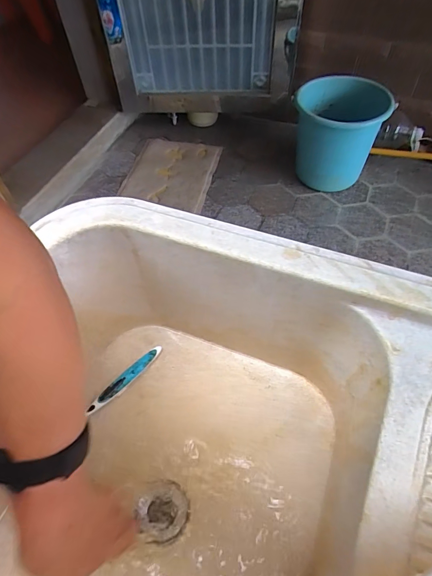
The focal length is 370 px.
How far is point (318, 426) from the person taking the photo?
0.464m

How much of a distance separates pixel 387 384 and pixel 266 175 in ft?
4.263

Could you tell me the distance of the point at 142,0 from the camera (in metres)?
1.308

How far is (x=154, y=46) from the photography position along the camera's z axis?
143.9 cm

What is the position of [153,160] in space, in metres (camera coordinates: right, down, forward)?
(-0.280, -0.570, 1.636)

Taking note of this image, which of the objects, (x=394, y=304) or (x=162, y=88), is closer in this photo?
(x=394, y=304)

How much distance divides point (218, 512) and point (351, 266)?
31.7cm

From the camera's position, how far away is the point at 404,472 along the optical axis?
0.298 meters

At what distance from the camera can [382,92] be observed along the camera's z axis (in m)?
1.267

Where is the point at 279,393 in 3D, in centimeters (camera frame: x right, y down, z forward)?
(8.5, 14.2, 48.9)

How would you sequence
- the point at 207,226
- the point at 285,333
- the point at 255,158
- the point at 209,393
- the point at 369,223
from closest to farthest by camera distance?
1. the point at 207,226
2. the point at 285,333
3. the point at 209,393
4. the point at 369,223
5. the point at 255,158

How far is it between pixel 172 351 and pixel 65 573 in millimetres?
273

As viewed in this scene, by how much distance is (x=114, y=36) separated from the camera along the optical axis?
2128 mm

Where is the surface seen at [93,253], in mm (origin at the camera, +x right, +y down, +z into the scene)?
(-141, -39, 420)

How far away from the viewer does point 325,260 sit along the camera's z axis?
35.7cm

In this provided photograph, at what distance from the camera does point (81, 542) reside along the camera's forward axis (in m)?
0.298

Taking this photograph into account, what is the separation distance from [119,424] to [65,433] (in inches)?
9.19

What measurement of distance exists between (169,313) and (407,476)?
1.085 ft

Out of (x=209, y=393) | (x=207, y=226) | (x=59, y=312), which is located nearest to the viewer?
(x=59, y=312)

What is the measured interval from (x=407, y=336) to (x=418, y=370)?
0.103 feet

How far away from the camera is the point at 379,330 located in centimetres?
33.9

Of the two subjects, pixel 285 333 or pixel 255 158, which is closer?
pixel 285 333

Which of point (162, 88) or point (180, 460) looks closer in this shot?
point (180, 460)
